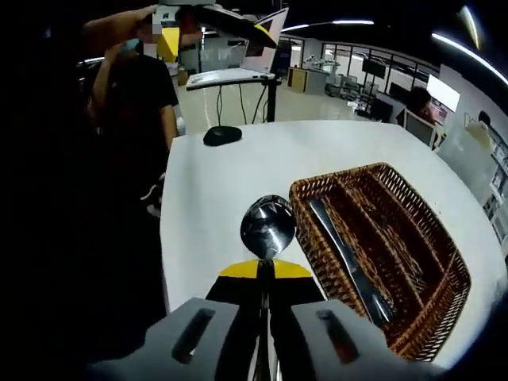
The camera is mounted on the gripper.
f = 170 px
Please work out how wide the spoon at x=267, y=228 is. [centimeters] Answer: 4.9
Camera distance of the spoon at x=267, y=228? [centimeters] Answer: 12.1
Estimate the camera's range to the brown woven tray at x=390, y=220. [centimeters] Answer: 22.6
